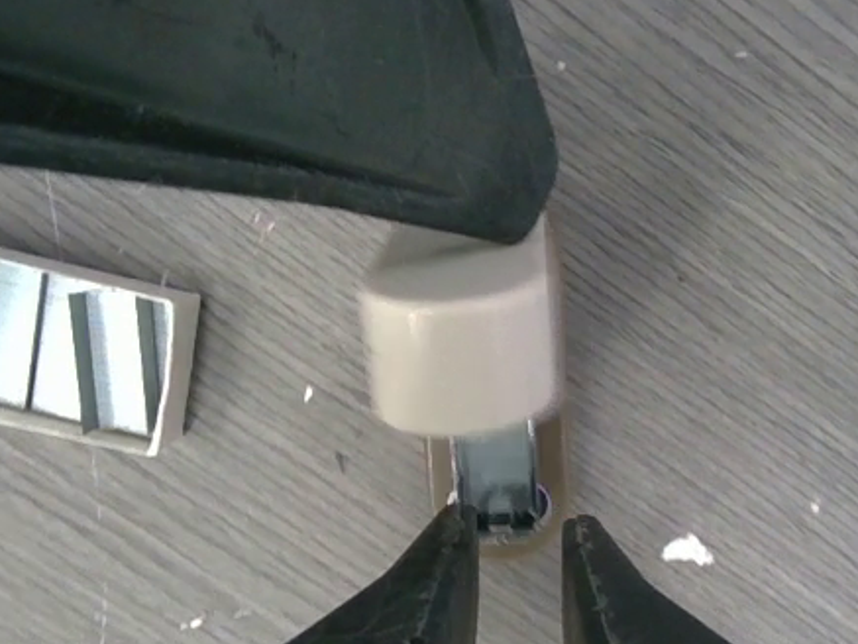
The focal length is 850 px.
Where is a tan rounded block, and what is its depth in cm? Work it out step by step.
Location: (460, 297)
Endpoints: (366, 336), (560, 323)
Span in the image = √((560 − 366)² + (336 − 323)²) = 194 px
True span ≈ 2.6 cm
Depth = focal length × true span ÷ span in the image = 850 × 2.6 ÷ 194 = 11.4 cm
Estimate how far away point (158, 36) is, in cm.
7.1
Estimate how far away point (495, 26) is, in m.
0.09
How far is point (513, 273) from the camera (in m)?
0.11
